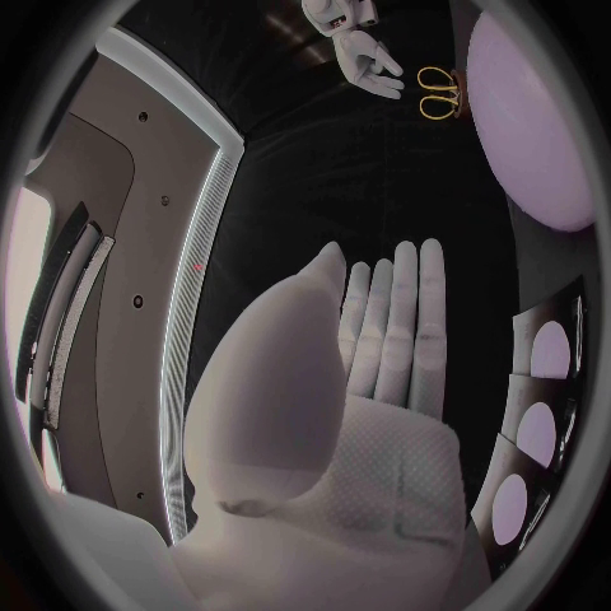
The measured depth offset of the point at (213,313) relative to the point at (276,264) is 7 in.
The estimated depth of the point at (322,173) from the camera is 31 in.
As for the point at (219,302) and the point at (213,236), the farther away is the point at (213,236).
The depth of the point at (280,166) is 38 in.
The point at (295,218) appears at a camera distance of 33 in.
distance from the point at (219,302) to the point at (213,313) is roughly 3 in
